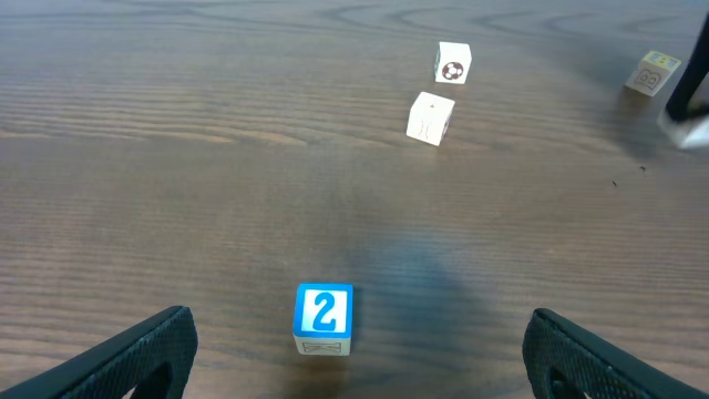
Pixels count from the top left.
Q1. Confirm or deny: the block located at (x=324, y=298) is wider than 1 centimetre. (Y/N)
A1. Y.

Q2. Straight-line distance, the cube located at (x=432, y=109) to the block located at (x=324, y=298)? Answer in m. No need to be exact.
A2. 0.18

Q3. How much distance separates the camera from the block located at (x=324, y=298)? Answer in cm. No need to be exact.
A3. 19

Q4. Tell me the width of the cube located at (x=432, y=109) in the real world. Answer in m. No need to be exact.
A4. 0.03

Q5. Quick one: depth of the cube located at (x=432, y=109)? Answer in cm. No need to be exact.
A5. 30

